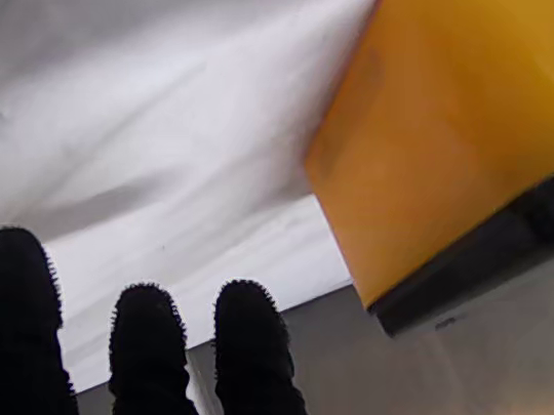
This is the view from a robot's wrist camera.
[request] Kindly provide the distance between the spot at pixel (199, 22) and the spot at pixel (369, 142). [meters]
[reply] 0.071 meters
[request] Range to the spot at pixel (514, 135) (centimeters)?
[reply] 13.5 centimeters from the camera.
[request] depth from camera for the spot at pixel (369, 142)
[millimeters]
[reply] 181 millimeters or so.
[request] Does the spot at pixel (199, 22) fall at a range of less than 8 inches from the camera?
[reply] yes
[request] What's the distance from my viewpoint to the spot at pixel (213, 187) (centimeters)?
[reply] The camera is 20.9 centimeters from the spot at pixel (213, 187).
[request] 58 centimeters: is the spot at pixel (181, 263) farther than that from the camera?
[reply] no
